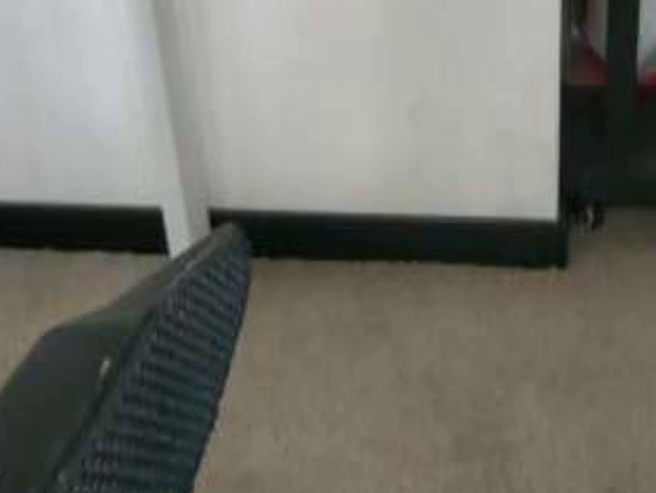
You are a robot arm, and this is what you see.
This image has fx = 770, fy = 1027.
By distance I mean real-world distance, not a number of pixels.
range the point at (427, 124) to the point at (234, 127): 234 millimetres.
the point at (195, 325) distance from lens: 106 millimetres.
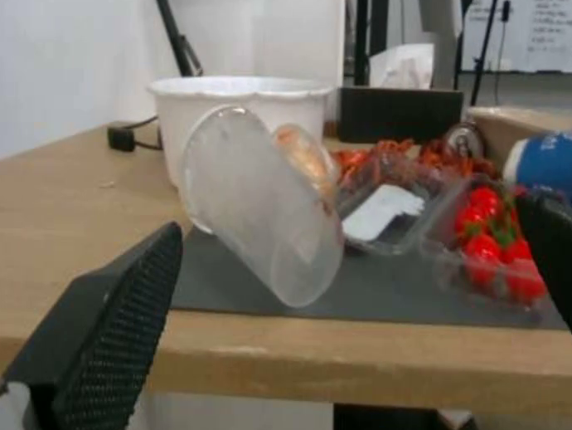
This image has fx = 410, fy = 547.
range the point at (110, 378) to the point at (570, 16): 3031 millimetres.
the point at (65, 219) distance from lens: 397 millimetres.
